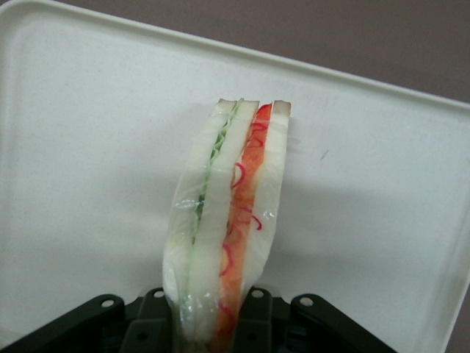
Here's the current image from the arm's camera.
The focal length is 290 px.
how much do we shift the wrist sideways to center the fingers on the sandwich at pixel (x=224, y=243) 7 mm to the right
how much do we shift the wrist sideways to center the fingers on the cream tray at pixel (x=88, y=133) 94 mm to the left
Vertically, in the tool's frame, how far is it from the tool tip's line to the cream tray at pixel (x=88, y=133)? 78 mm up
In the eye-in-hand camera, how far vertically is the sandwich at pixel (x=224, y=243) from the gripper's approach line? 37 mm up
